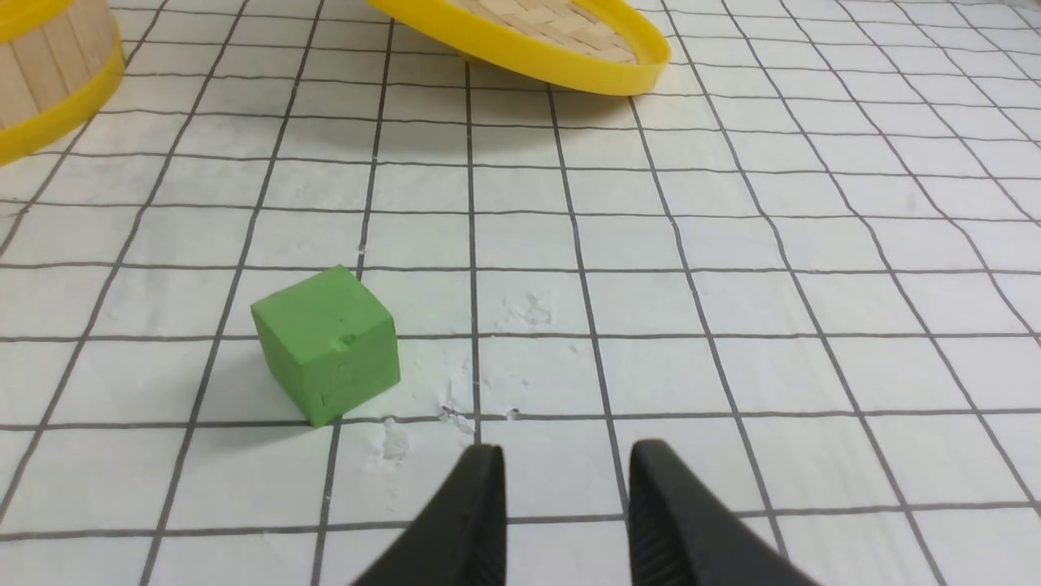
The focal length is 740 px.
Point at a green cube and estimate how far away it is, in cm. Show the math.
Pixel: (323, 320)
Endpoints: (300, 282), (360, 403)
Apparent span = √((360 - 300)² + (403 - 282)²) = 135 px
Real span ≈ 4.6 cm
Depth = focal length × real span / apparent span = 740 × 4.6 / 135 = 25.2 cm
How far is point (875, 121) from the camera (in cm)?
43.1
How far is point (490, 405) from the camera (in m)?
0.26
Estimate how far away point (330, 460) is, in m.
0.24
